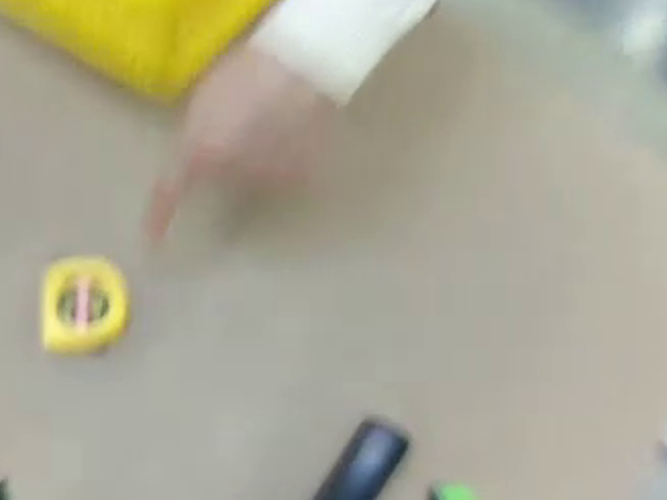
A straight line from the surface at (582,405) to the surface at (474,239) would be 0.150 m long.
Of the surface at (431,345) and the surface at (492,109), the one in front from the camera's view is the surface at (431,345).
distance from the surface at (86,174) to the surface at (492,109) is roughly 0.339 m
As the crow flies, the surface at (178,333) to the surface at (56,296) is 0.089 m.
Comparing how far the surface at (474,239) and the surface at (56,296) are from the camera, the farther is the surface at (474,239).
